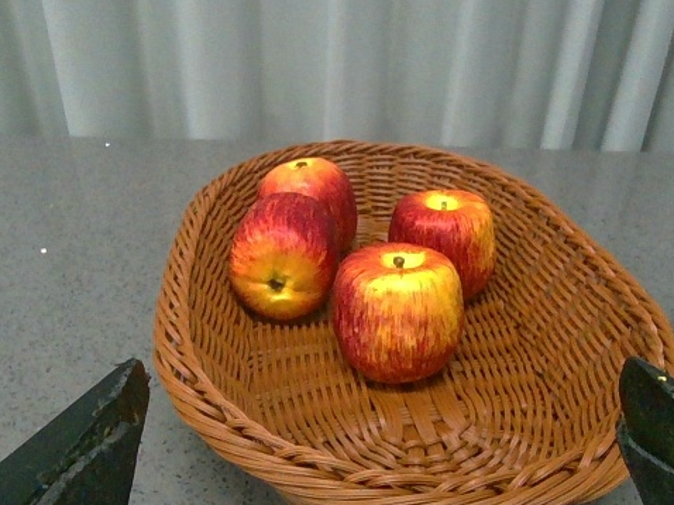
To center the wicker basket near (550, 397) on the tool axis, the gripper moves 10.7 centimetres to the right and 13.9 centimetres down.
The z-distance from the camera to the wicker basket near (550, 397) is 28.7 centimetres.
